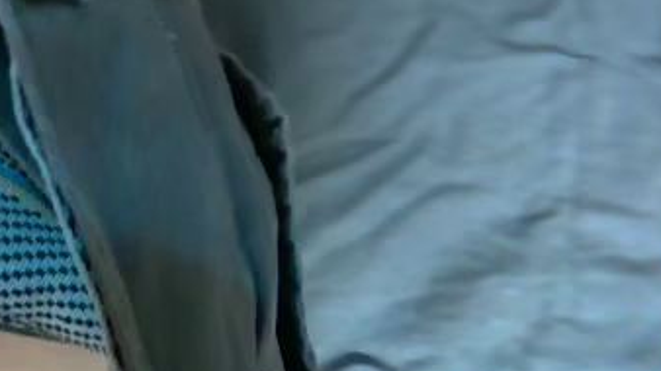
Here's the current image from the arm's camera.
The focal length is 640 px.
Along the viewing direction, how far away is the point at x=652, y=125?
1: 20in
2: 32in
3: 53in
4: 12in
Answer: 4
The point at x=354, y=59 from the point at x=364, y=163, distance?
1: 4in
2: 2in
3: 18in
4: 9in
Answer: 2
Camera-to-point at x=321, y=79 range?
1: 7in
2: 12in
Answer: 2
